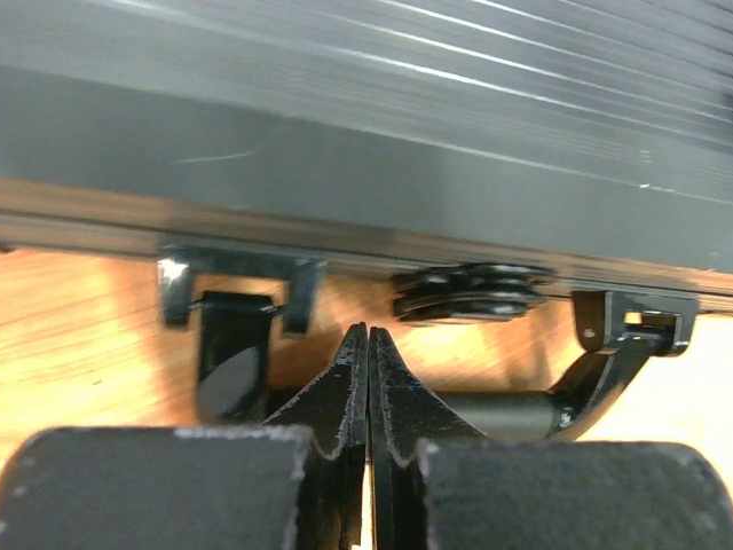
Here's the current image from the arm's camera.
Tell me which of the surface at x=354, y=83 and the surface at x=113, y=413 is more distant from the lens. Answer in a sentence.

I think the surface at x=113, y=413.

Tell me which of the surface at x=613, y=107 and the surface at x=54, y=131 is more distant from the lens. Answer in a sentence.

I think the surface at x=613, y=107.

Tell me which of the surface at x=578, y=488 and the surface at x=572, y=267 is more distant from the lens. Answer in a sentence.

I think the surface at x=572, y=267.

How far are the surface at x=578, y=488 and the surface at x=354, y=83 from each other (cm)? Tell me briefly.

Best guess: 5.9 centimetres.

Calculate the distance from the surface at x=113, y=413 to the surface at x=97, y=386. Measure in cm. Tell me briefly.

Estimated: 0.9 centimetres.

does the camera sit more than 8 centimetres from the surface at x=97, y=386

Yep.

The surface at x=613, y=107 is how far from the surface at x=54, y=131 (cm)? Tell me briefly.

Best guess: 8.7 centimetres.

